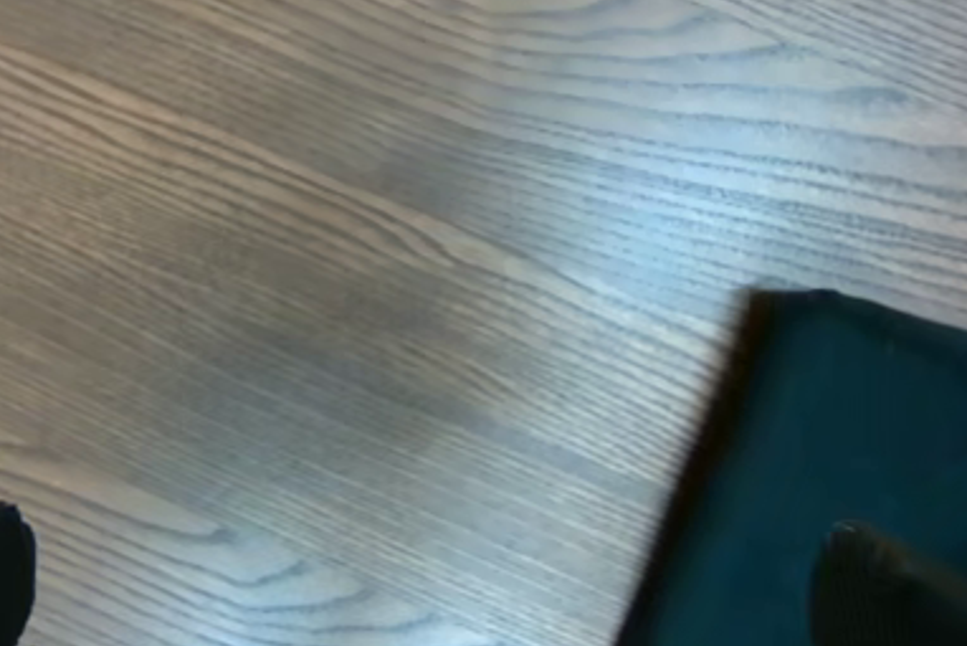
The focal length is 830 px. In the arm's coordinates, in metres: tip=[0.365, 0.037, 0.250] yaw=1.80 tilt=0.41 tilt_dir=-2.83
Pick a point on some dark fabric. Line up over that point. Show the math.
Dark fabric: pixel (917, 426)
Where the gripper would land: (448, 310)
Offset right in the image ≈ 0.194 m
Offset up in the image ≈ -0.045 m
Image right, in the arm's axes = (cos(yaw), sin(yaw)) = (cos(1.80), sin(1.80)) = (-0.227, 0.974)
Image up, in the arm's axes = (-sin(yaw), cos(yaw)) = (-0.974, -0.227)
Move = offset right × image right + offset up × image up = 0.194 × (-0.227, 0.974) + (-0.045) × (-0.974, -0.227) = (0.000, 0.199) m
Target = tip + move = (0.365, 0.037) + (0.000, 0.199) = (0.365, 0.236) m
Distance to move = √(0.000² + 0.199²) = 0.199 m
Lined up to begin with (within 0.02 m)? 0.199 ≥ 0.02, so no
